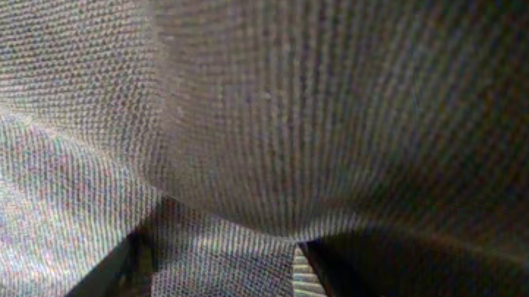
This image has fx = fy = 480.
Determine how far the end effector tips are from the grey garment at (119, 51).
4.7 cm
